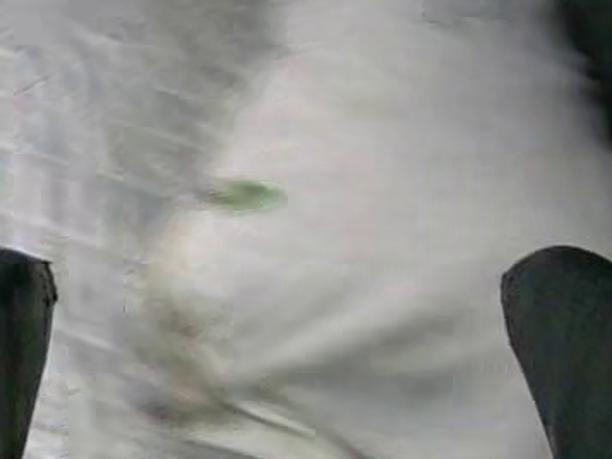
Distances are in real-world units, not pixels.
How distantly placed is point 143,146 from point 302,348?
15.33 inches

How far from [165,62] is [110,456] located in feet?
1.911

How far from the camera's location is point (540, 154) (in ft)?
1.618

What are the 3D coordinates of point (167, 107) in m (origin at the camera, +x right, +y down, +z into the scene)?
(-0.166, -0.145, 0.817)

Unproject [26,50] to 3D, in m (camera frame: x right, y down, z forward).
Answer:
(-0.381, -0.245, 0.919)

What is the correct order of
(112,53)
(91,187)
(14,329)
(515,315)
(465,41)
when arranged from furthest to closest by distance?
(112,53) > (91,187) > (465,41) > (515,315) > (14,329)

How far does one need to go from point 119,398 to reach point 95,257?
0.522 feet

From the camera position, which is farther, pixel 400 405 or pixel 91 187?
pixel 91 187

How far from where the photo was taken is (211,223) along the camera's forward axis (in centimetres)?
46.7

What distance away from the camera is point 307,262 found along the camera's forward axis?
445 millimetres

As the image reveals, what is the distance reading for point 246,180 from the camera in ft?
1.600

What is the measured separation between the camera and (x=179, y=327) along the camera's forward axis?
0.469m

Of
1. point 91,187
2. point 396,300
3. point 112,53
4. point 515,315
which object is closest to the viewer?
point 515,315

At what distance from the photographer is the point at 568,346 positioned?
94mm

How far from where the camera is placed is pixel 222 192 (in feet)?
1.587

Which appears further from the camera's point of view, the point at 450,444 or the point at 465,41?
the point at 465,41

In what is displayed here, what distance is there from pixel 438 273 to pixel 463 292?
18 millimetres

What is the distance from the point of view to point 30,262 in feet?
0.294

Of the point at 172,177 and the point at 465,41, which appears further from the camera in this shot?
the point at 172,177

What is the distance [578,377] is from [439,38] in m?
0.532

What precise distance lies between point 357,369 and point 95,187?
1.217 feet

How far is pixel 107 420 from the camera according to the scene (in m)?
0.480

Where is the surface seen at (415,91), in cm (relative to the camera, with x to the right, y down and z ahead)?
(8.0, -10.2, 52.8)
